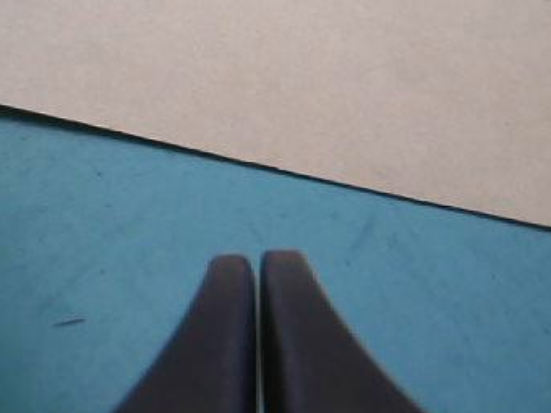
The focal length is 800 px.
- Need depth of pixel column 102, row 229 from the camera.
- Estimated at 27.3 centimeters.
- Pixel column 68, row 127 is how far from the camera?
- About 28.7 centimeters from the camera.
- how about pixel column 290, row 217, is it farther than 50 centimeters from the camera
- no
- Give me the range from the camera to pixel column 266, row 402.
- About 10.7 centimeters from the camera.
